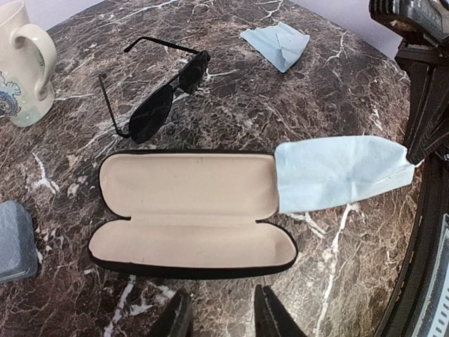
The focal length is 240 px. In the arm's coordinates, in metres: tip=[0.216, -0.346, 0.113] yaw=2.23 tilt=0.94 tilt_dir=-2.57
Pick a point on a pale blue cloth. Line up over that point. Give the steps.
Pale blue cloth: at (335, 171)
Going straight down, the gripper lands at: (208, 295)
Gap right in the image ≈ 0.099 m
Gap up in the image ≈ 0.089 m
Image right, in the arm's axes = (cos(yaw), sin(yaw)) = (cos(2.23), sin(2.23)) = (-0.612, 0.790)
Image up, in the arm's axes = (-sin(yaw), cos(yaw)) = (-0.790, -0.612)
Move = gap right · image right + gap up · image up = 0.099 · (-0.612, 0.790) + 0.089 · (-0.790, -0.612) = (-0.131, 0.024) m
Target = tip + move = (0.216, -0.346) + (-0.131, 0.024) = (0.085, -0.322) m
Distance to move = √((-0.131)² + 0.024²) = 0.133 m
Lined up before moving (within 0.02 m)? 0.133 ≥ 0.02, so no
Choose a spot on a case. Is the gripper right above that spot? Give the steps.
Case: at (191, 208)
Going straight down, the gripper lands at: (208, 295)
Gap right in the image ≈ -0.016 m
Gap up in the image ≈ 0.072 m
Image right, in the arm's axes = (cos(yaw), sin(yaw)) = (cos(2.23), sin(2.23)) = (-0.612, 0.790)
Image up, in the arm's axes = (-sin(yaw), cos(yaw)) = (-0.790, -0.612)
Move = gap right · image right + gap up · image up = -0.016 · (-0.612, 0.790) + 0.072 · (-0.790, -0.612) = (-0.047, -0.057) m
Target = tip + move = (0.216, -0.346) + (-0.047, -0.057) = (0.169, -0.403) m
Distance to move = √((-0.047)² + (-0.057)²) = 0.074 m
Lined up (within 0.02 m)? 0.074 ≥ 0.02, so no
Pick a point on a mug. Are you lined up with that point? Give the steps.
Mug: at (27, 47)
Going straight down, the gripper lands at: (208, 295)
Gap right in the image ≈ -0.199 m
Gap up in the image ≈ 0.196 m
Image right, in the arm's axes = (cos(yaw), sin(yaw)) = (cos(2.23), sin(2.23)) = (-0.612, 0.790)
Image up, in the arm's axes = (-sin(yaw), cos(yaw)) = (-0.790, -0.612)
Move = gap right · image right + gap up · image up = -0.199 · (-0.612, 0.790) + 0.196 · (-0.790, -0.612) = (-0.033, -0.277) m
Target = tip + move = (0.216, -0.346) + (-0.033, -0.277) = (0.183, -0.623) m
Distance to move = √((-0.033)² + (-0.277)²) = 0.279 m
Lined up (within 0.02 m)? 0.279 ≥ 0.02, so no
